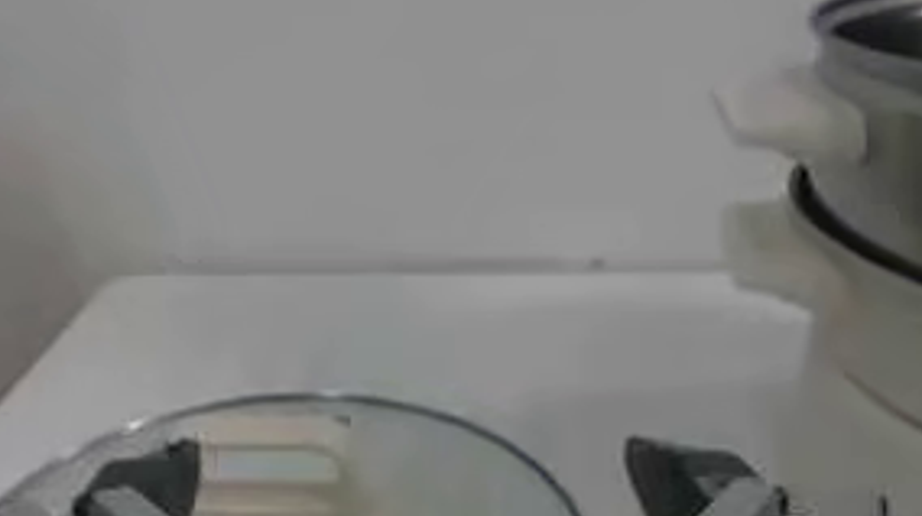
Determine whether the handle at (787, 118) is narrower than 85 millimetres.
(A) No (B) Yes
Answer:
(B)
